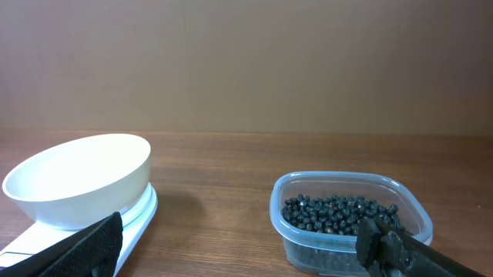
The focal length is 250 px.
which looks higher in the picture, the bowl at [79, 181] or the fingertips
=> the bowl at [79, 181]
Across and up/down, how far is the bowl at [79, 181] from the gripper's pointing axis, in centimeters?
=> left by 25.4 centimetres, then down by 14.8 centimetres
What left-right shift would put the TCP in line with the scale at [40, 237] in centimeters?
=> left by 26.0 centimetres
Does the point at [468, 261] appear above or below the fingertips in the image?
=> below
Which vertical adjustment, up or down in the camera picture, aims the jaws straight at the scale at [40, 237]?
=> down
